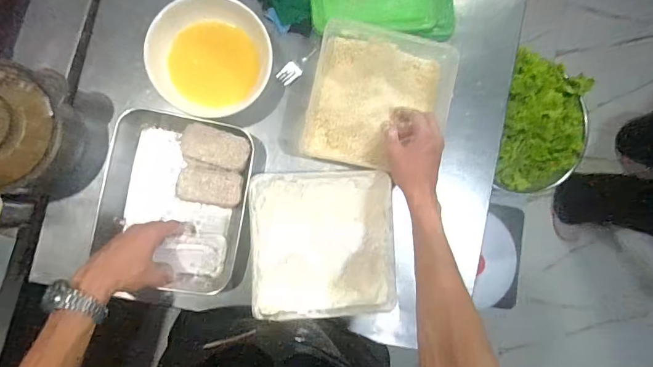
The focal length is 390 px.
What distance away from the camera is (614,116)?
1418 millimetres

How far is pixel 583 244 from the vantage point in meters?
1.47

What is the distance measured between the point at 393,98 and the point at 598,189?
116.1 cm

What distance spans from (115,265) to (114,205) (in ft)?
0.51

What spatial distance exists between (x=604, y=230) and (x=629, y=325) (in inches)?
13.00

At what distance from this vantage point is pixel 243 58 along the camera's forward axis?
0.60 m

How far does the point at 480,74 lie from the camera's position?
66.9 centimetres

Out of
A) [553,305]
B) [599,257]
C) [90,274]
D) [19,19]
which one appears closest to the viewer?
[90,274]

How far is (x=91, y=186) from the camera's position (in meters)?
0.62

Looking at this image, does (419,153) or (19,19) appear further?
(19,19)

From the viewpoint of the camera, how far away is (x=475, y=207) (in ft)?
2.20

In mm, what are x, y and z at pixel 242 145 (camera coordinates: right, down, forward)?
(-125, -57, 583)

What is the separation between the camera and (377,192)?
23.65 inches

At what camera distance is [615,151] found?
1395 millimetres

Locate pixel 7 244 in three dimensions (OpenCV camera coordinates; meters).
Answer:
(-0.484, 0.092, 0.594)

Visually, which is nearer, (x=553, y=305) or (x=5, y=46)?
(x=5, y=46)

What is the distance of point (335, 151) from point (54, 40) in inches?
19.29

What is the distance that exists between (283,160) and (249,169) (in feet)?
0.23

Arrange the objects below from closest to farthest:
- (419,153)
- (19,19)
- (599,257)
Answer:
(419,153), (19,19), (599,257)

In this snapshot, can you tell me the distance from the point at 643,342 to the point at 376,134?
54.16 inches

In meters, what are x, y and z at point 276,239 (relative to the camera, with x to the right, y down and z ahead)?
(-0.076, 0.087, 0.601)

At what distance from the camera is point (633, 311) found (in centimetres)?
132.3
